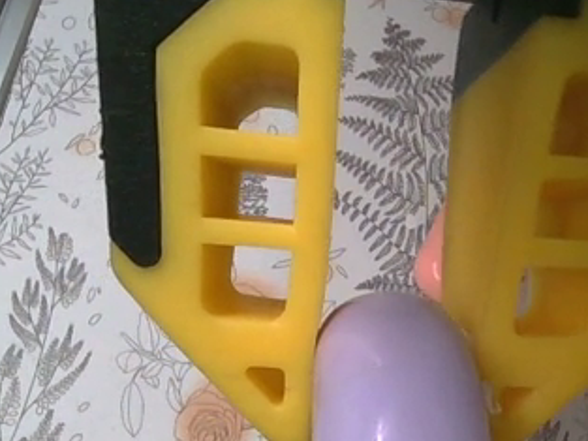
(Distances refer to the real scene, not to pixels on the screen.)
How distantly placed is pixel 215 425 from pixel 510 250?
0.230m

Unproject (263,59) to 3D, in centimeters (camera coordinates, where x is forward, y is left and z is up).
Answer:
(8.5, 0.3, 1.8)

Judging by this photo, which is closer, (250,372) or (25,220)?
(250,372)

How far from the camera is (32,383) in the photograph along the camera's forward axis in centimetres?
29.5

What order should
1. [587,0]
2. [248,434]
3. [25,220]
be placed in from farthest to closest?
1. [25,220]
2. [248,434]
3. [587,0]

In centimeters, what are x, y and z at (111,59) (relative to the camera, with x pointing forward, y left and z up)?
(8.2, 1.9, 1.7)

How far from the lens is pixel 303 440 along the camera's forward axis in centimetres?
9.6

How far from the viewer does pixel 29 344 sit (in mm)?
301

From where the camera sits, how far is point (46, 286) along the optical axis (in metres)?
0.309

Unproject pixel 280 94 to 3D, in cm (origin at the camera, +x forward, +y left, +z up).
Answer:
(9.5, 0.1, 1.6)

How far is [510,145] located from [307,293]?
0.098ft

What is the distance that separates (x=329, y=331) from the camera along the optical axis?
9.3cm

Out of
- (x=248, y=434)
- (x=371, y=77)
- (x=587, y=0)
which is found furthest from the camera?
(x=371, y=77)

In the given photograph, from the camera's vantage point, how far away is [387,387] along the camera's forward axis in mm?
82

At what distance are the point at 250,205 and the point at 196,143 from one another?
244mm

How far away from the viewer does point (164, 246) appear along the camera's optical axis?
8.8 cm

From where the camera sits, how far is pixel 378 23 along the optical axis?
368mm

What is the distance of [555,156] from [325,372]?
0.037 metres

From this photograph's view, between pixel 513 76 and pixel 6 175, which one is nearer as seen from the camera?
pixel 513 76

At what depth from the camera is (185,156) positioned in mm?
85

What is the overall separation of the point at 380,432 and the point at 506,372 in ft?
0.071

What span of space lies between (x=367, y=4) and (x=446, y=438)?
321 millimetres
